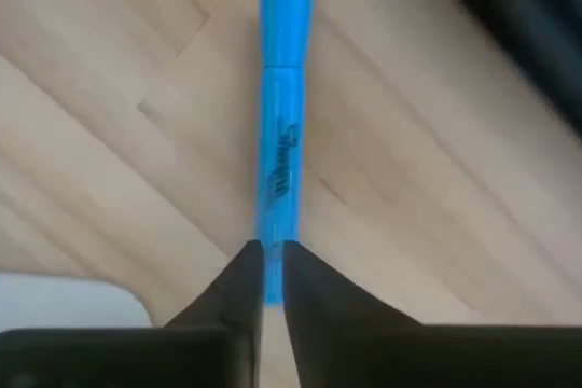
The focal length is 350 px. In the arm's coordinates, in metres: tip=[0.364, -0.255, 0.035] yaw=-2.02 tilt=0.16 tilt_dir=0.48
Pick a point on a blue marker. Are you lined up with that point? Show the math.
Blue marker: at (280, 107)
Going straight down, the gripper lands at: (276, 229)
Gap right in the picture ~ 0.001 m
Gap up in the picture ~ 0.045 m
Picture right, in the arm's axes = (cos(yaw), sin(yaw)) = (cos(-2.02), sin(-2.02)) = (-0.434, -0.901)
Picture up, in the arm's axes = (-sin(yaw), cos(yaw)) = (0.901, -0.434)
Move = gap right * picture right + gap up * picture up = 0.001 * (-0.434, -0.901) + 0.045 * (0.901, -0.434) = (0.040, -0.020) m
New position = tip + move = (0.364, -0.255) + (0.040, -0.020) = (0.404, -0.275) m
Length of the move = sqrt(0.040**2 + (-0.020)**2) = 0.045 m
Lined up (within 0.02 m)? 0.045 >= 0.02, so no
